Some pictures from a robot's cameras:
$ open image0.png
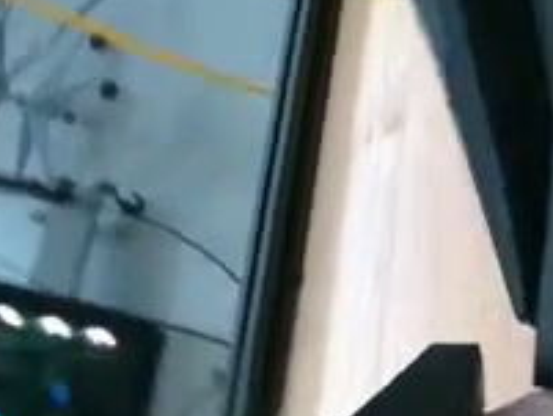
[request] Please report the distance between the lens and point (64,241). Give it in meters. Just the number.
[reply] 3.05
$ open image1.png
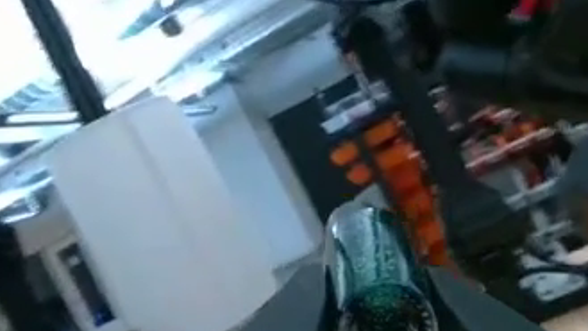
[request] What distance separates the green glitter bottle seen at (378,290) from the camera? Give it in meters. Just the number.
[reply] 0.09
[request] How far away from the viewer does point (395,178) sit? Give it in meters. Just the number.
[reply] 2.68
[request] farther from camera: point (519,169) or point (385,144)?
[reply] point (385,144)
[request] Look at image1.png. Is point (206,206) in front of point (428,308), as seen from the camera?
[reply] No.
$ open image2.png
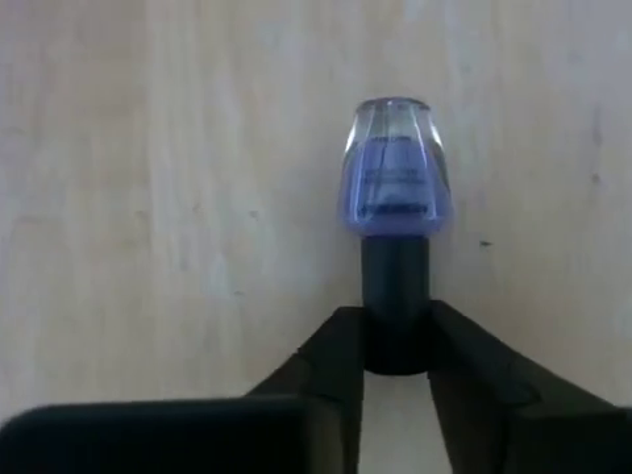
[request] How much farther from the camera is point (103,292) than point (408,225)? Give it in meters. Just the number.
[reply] 0.02
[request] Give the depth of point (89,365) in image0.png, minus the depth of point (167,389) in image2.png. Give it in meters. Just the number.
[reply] 2.37
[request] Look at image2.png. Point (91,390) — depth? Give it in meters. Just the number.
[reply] 0.11
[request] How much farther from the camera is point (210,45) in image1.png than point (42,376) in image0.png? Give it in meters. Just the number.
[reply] 2.56
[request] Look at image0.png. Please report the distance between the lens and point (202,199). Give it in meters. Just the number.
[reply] 2.66
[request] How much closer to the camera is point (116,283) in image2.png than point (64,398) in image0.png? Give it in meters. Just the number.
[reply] 2.32
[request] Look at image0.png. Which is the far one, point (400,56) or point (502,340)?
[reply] point (400,56)
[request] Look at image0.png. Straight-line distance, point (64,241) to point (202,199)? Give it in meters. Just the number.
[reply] 0.60
